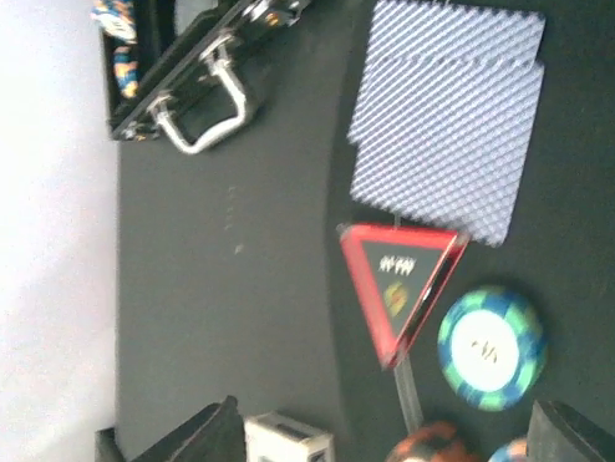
After a quarter turn to the left, which edge would the teal chip @ <492, 345> be closer to, the bottom or top?
A. bottom
B. top
B
If you scanned the image starting at its right edge, which would you reach last, the red triangle marker @ <396, 282> or the teal chip @ <492, 345>?
A. the red triangle marker
B. the teal chip
A
